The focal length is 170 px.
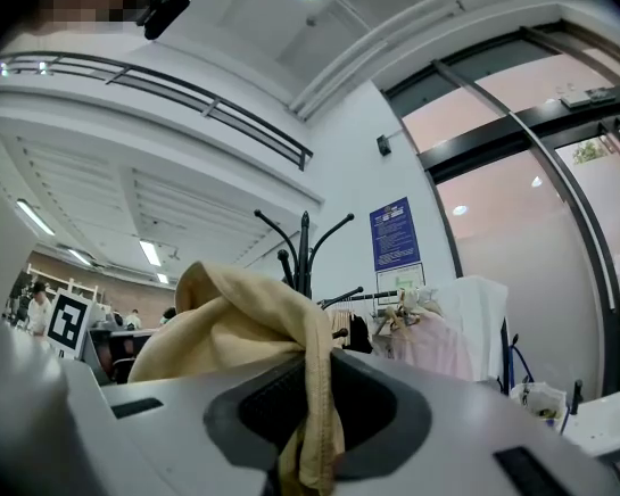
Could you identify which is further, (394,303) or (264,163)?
(264,163)

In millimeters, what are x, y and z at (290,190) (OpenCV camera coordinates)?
(-189, -553, 1629)

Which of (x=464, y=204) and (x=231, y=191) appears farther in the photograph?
(x=231, y=191)

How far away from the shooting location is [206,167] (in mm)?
1151

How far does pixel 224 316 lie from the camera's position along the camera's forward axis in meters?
0.126

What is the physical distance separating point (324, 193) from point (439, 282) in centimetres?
141.7

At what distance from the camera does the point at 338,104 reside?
2.373 m

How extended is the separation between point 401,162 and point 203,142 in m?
1.530

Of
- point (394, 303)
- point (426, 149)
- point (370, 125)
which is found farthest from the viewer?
point (370, 125)

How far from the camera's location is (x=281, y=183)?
1.574 m

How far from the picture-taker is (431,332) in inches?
20.51

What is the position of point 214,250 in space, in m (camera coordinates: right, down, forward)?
(-1.727, 0.029, 2.928)

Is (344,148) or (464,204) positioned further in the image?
(344,148)

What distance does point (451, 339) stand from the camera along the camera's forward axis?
423mm

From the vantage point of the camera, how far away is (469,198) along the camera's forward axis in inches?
37.60

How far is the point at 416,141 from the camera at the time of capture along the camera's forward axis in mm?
1421

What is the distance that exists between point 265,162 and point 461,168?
63.88 inches

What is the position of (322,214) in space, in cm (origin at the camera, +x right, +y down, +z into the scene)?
(12.4, -34.1, 172.5)

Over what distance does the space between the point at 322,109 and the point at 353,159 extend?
1.845m

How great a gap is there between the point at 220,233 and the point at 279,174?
144.7 cm

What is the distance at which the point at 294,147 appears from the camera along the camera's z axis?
2.234 meters

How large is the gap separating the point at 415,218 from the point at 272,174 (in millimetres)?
1237

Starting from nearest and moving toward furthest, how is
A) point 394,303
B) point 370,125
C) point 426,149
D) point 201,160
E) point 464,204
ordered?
point 394,303 → point 464,204 → point 201,160 → point 426,149 → point 370,125
